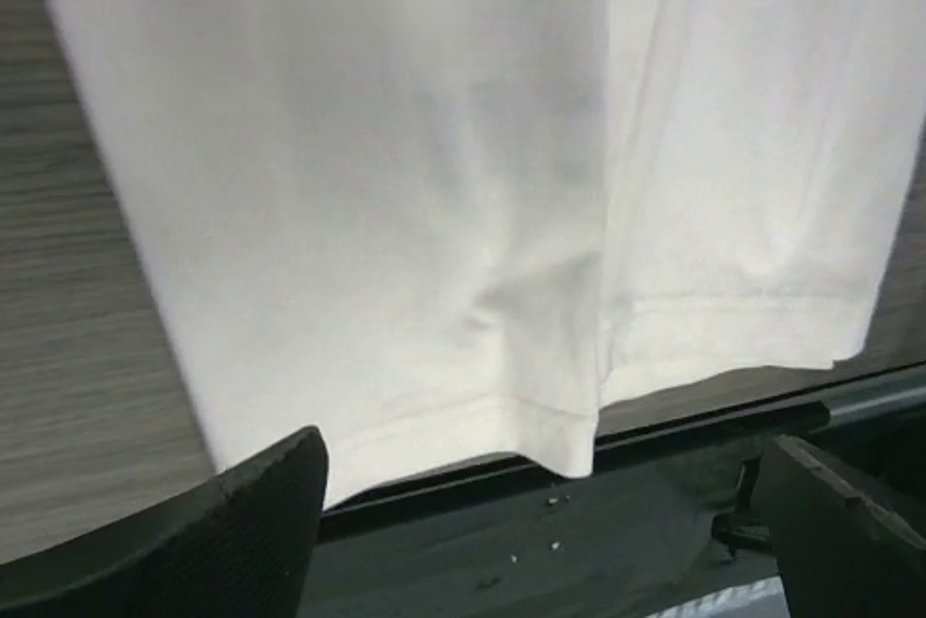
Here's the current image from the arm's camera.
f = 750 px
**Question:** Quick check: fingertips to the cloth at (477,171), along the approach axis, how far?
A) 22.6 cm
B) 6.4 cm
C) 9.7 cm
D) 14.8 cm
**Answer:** C

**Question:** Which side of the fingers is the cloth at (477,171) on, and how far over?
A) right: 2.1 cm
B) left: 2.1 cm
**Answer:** B

